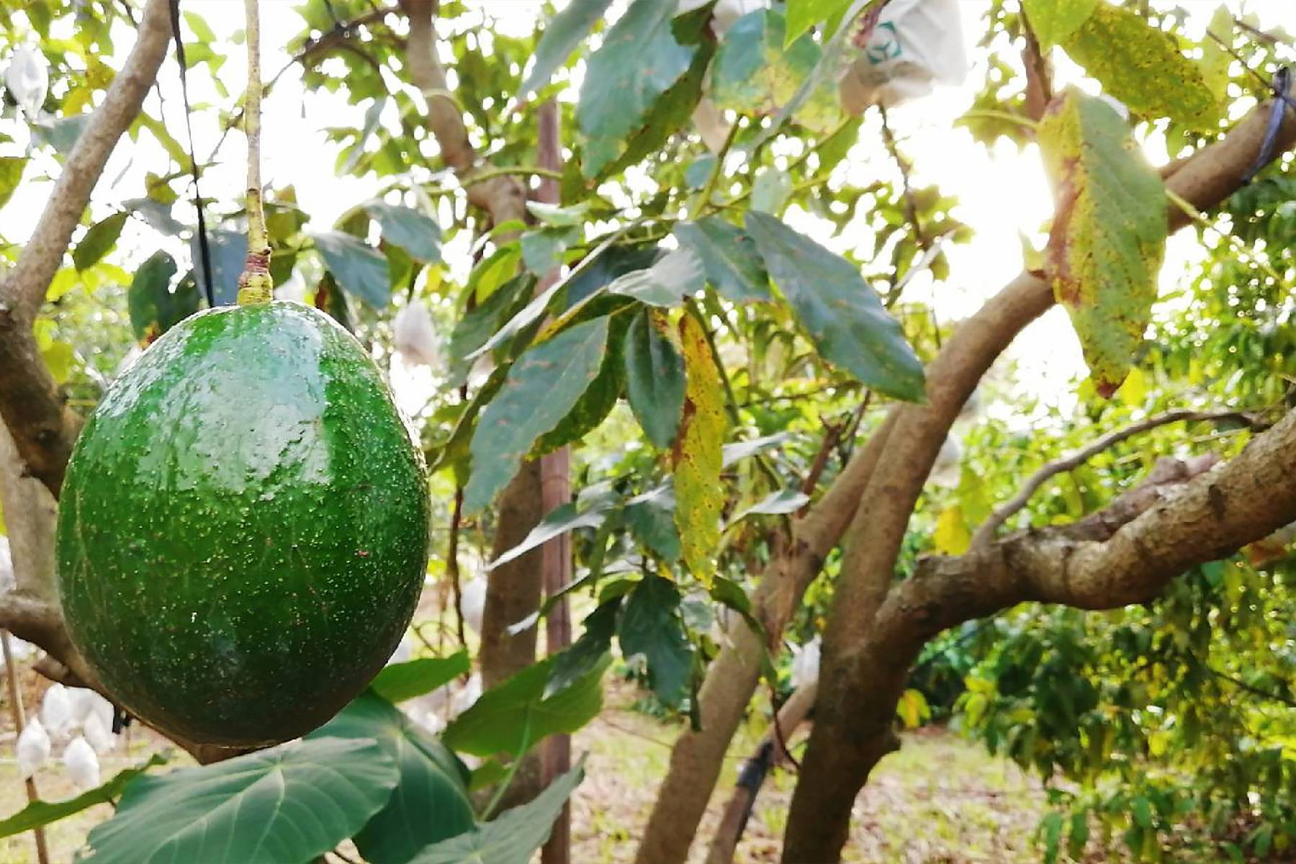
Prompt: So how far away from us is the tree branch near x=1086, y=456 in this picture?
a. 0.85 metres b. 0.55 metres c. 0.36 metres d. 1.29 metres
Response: d

